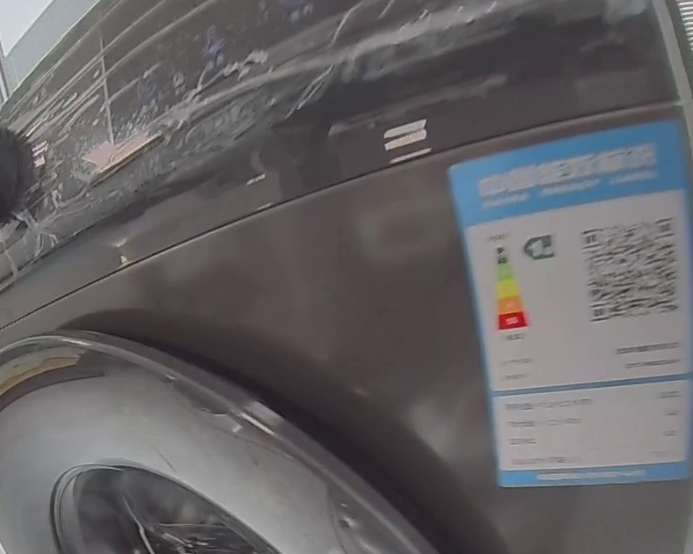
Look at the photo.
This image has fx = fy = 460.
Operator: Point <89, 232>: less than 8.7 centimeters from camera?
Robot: No.
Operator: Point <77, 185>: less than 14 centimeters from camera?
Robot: No.
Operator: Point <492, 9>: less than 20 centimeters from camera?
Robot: Yes.
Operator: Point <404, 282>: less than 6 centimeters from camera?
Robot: No.
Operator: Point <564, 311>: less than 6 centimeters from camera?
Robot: No.
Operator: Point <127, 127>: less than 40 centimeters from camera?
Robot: Yes.
